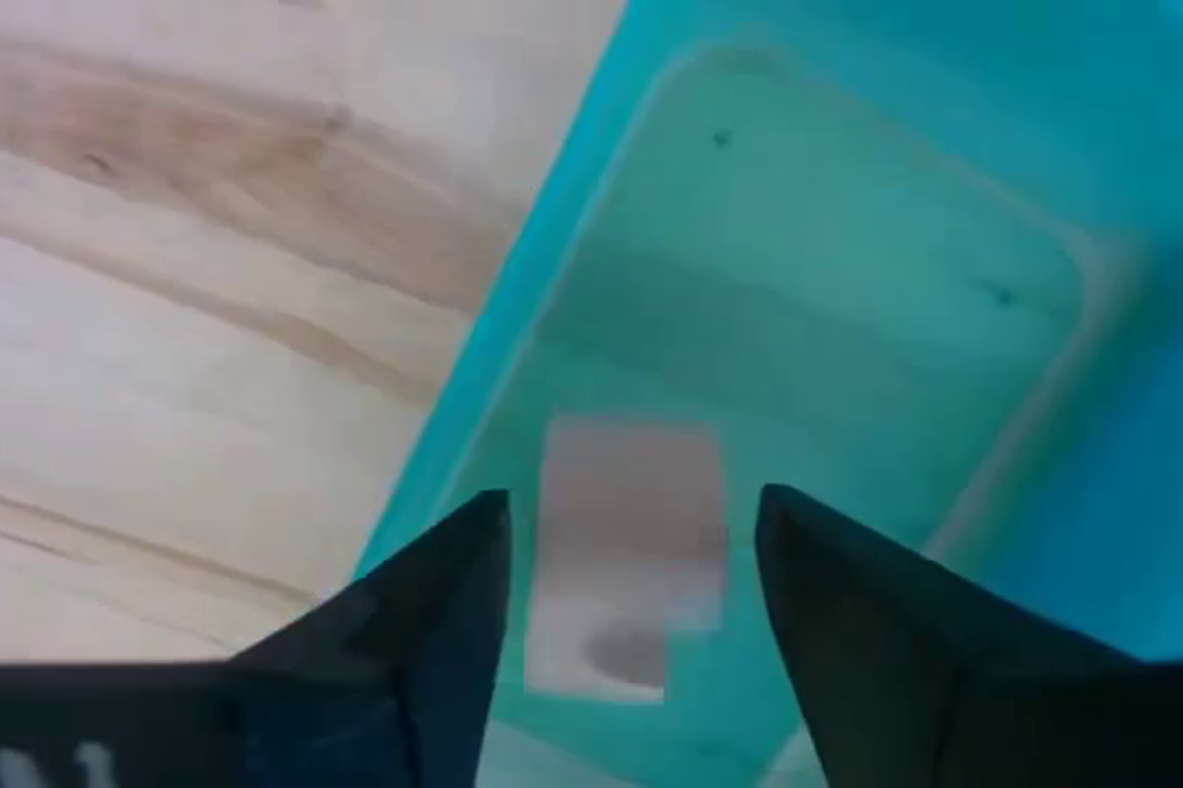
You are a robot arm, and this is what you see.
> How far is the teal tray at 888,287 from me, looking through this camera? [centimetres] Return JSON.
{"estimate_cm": 15.8}
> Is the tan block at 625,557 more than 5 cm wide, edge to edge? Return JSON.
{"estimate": false}
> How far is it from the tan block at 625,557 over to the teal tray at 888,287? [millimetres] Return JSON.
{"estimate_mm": 96}
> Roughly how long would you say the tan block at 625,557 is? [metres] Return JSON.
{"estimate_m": 0.046}
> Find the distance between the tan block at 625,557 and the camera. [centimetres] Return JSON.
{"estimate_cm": 10.4}
